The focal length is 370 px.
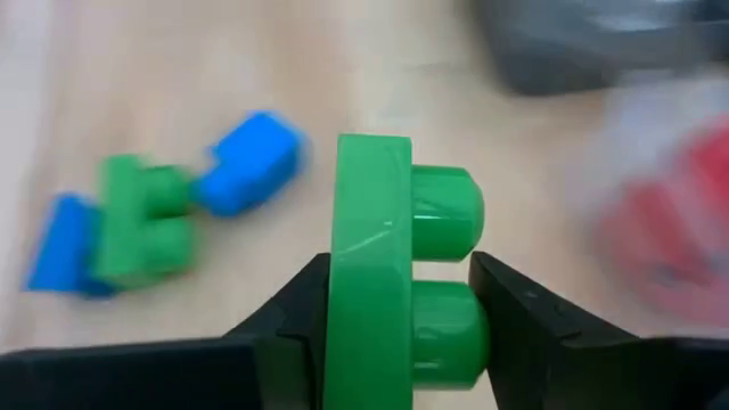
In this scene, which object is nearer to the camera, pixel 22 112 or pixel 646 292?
pixel 646 292

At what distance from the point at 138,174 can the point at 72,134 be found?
7.7 centimetres

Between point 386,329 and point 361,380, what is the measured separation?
0.011 metres

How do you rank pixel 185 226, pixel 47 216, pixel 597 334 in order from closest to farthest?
pixel 597 334, pixel 185 226, pixel 47 216

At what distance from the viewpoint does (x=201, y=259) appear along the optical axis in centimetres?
18.3

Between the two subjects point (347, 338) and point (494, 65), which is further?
point (494, 65)

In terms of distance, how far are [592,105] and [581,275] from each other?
0.374ft

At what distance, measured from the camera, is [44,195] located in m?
0.192

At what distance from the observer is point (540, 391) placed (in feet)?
0.223

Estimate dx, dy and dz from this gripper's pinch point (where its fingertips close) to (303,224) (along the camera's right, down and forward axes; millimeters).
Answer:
(-43, -10, 84)

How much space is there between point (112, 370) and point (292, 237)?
0.155 metres

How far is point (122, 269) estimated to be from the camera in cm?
15.3

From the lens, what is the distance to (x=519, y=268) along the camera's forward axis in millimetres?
192

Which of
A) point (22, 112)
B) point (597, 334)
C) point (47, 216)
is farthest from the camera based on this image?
point (22, 112)

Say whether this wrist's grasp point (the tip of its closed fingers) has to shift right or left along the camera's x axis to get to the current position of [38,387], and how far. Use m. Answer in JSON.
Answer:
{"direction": "left", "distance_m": 0.043}

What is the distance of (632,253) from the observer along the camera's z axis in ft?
0.615

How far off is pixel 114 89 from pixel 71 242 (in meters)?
0.111

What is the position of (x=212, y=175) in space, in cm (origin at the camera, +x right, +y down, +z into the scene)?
(-7.1, -1.5, 17.0)

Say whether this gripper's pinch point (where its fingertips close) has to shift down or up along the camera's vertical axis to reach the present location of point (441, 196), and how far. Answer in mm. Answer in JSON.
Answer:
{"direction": "up", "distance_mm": 21}

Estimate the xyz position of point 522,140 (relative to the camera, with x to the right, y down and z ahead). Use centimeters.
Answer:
(9.4, -4.0, 22.1)

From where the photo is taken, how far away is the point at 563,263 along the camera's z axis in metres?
0.194

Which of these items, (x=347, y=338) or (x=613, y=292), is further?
(x=613, y=292)

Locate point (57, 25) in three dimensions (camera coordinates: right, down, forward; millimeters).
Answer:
(-197, -116, 234)

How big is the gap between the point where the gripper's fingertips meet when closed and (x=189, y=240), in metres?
0.107

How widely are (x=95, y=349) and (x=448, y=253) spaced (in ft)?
0.242

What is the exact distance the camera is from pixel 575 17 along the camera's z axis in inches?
8.19

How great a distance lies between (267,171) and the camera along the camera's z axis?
17.3 centimetres
